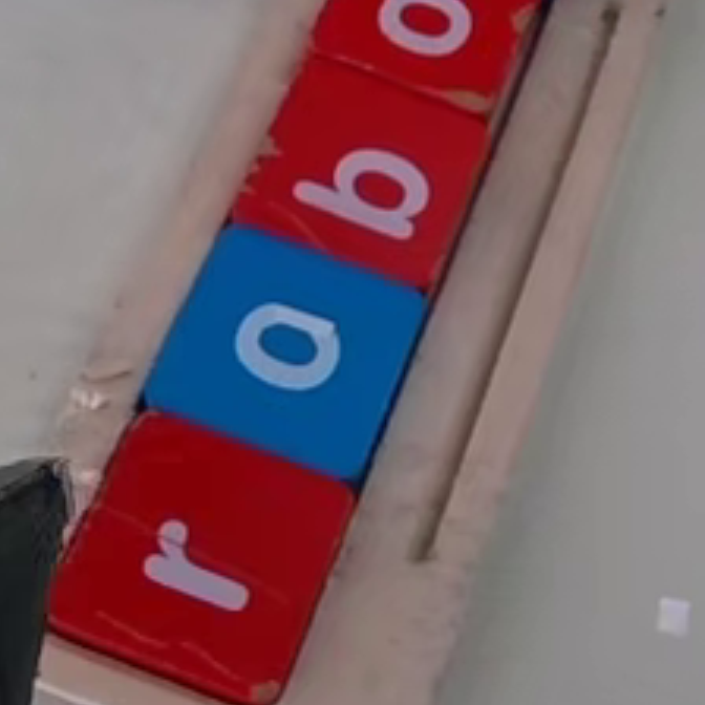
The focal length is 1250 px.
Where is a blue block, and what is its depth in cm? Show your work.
Position in the image: (291, 341)
Edges: (183, 308), (394, 391)
Size in the image = √((394 - 183)² + (391 - 308)²) = 227 px
True size ≈ 3.1 cm
Depth = focal length · true size / size in the image = 1250 · 3.1 / 227 = 17.1 cm
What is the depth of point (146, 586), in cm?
15.6
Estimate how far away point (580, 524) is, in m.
0.17
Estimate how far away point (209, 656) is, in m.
0.15
